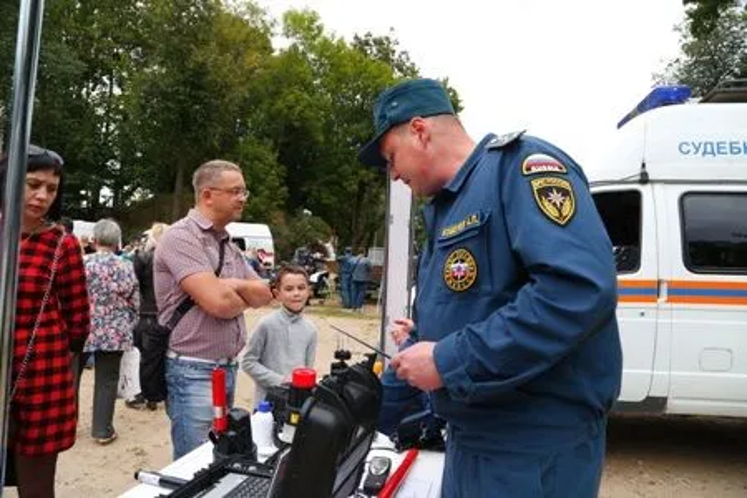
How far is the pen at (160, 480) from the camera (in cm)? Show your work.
Edge pixels: (134, 472), (185, 484)
True size parallel to the image plane ≈ 15.6 cm
Apparent size = √((185 - 134)² + (484 - 472)²) = 52 px
Focal length ≈ 730 px
Distance from the camera = focal length × true size / apparent size = 730 × 15.6 / 52 = 219.0 cm
